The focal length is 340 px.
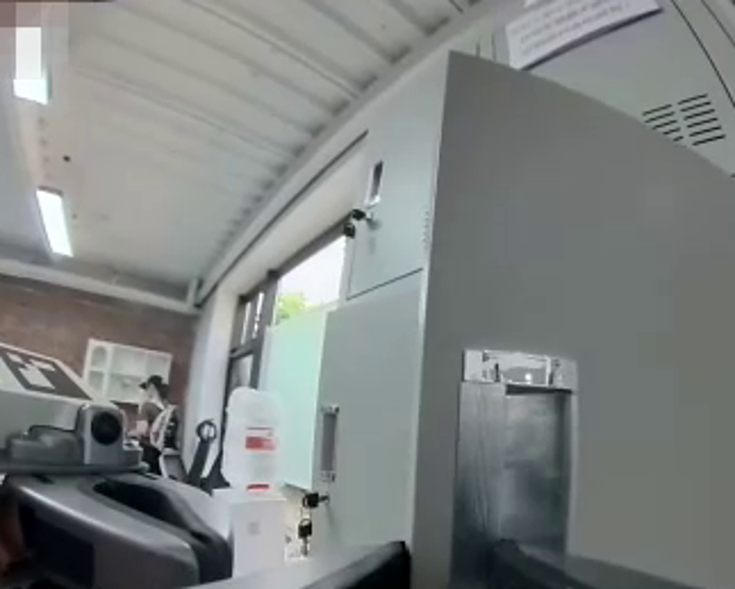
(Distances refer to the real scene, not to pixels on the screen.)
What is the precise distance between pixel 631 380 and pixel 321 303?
2.393 m

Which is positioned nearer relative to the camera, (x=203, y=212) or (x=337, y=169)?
(x=337, y=169)

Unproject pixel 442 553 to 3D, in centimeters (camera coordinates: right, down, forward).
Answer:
(1.8, 7.3, 7.8)

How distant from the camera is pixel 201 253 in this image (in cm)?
388.1

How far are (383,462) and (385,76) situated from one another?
1.869 m

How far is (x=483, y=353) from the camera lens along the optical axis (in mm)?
97

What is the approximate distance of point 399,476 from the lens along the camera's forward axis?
1.160ft

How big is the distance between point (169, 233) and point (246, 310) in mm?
1127

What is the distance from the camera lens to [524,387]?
92 millimetres

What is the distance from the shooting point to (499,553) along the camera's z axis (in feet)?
0.235

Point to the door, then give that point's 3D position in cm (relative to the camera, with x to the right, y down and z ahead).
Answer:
(640, 353), at (9.2, 1.7, 9.3)

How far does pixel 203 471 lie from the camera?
2.334 metres

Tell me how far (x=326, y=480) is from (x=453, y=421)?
1.385ft

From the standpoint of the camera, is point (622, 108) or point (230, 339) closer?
point (622, 108)

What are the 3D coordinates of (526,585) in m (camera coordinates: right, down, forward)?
(0.035, 0.068, 0.057)

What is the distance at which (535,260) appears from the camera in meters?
0.106

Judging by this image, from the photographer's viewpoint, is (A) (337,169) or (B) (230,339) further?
(B) (230,339)

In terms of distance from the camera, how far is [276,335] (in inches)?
116.11
